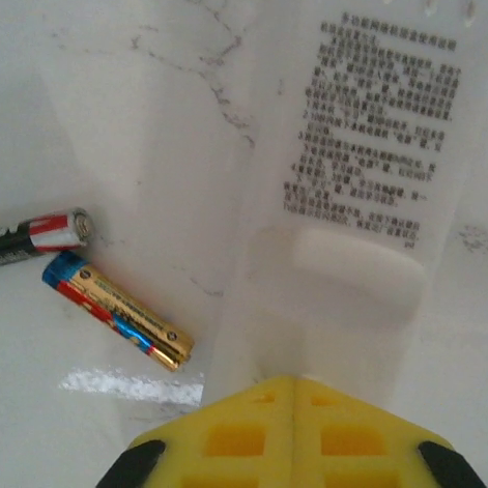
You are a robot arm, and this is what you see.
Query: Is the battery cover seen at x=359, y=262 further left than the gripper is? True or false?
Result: False.
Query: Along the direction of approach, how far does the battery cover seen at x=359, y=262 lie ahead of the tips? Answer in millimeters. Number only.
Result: 18
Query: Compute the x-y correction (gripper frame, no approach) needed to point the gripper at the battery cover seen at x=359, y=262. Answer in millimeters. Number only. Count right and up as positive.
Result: 16, 26
